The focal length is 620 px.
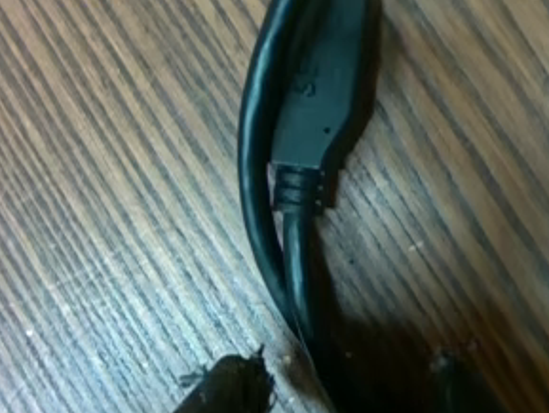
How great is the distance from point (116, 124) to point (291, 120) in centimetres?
3.7

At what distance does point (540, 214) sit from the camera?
0.303ft

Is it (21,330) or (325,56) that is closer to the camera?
(325,56)

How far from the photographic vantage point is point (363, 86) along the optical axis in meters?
0.10

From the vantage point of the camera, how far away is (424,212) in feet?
0.32

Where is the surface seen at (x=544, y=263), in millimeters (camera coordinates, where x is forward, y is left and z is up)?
(93, -43, -9)

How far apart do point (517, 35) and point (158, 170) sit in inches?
2.58

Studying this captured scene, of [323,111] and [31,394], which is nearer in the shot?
[323,111]

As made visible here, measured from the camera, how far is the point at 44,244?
4.86 inches

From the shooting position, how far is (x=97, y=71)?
0.380ft

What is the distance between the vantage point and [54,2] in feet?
0.39

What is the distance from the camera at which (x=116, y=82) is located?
115 millimetres

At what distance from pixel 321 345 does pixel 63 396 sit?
0.06 meters

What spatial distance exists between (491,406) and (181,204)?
2.47 inches

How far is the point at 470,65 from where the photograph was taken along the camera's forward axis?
93 millimetres

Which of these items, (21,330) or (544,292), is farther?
(21,330)

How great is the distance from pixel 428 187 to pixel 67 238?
68mm

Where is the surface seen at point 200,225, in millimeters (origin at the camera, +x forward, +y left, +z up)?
(112, 13, -3)

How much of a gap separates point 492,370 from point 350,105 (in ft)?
0.16

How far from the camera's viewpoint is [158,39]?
11.1 centimetres

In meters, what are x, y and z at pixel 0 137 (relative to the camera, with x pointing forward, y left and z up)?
(0.124, 0.052, 0.013)
